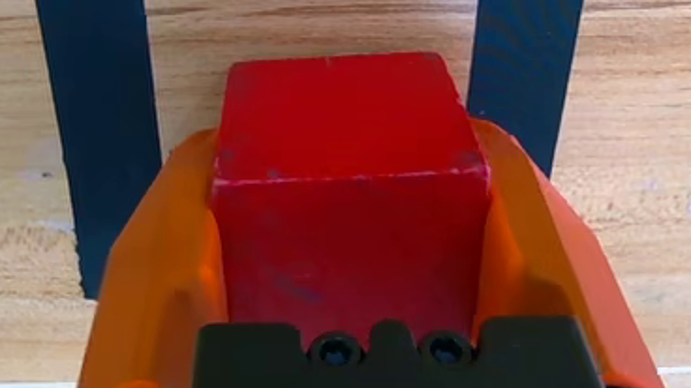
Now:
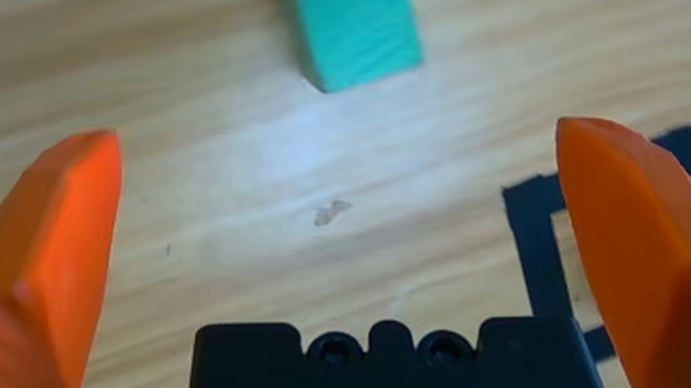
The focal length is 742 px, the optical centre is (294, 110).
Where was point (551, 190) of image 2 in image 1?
out of view
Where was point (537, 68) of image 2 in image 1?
out of view
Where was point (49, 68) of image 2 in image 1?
out of view
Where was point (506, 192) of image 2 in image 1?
out of view
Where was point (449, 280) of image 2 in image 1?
out of view
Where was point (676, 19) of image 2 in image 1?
out of view
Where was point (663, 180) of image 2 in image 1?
on the gripper
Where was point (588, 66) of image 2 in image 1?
out of view
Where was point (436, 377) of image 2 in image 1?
on the gripper
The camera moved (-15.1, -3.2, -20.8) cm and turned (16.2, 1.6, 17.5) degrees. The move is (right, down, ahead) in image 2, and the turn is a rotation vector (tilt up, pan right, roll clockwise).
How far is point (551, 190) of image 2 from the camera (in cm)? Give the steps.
In image 1: out of view, so can't triangulate
Estimated depth ≈ 33.8 cm
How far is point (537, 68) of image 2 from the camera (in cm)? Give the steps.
In image 1: out of view, so can't triangulate
Estimated depth ≈ 32.7 cm
